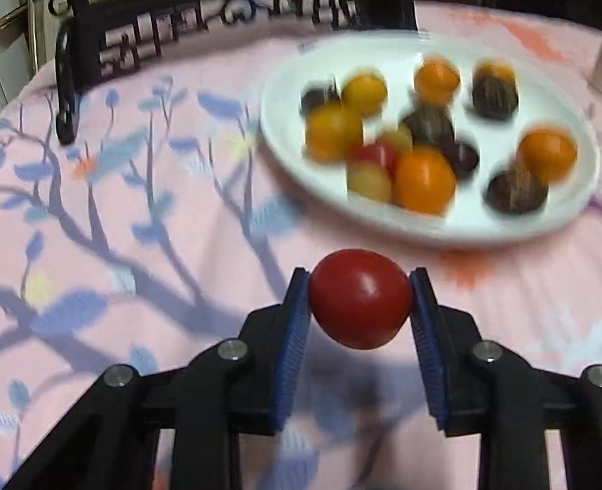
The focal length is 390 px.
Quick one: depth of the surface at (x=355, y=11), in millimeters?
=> 380 millimeters.
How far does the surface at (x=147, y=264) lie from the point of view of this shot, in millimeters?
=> 211 millimeters from the camera.
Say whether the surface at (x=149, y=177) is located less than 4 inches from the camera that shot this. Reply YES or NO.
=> NO.
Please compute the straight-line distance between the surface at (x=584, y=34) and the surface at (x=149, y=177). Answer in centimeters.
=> Just about 68.8 centimeters.
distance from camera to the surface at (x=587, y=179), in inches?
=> It's 7.8 inches away.
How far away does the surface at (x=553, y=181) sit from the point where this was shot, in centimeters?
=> Around 21.8 centimeters.
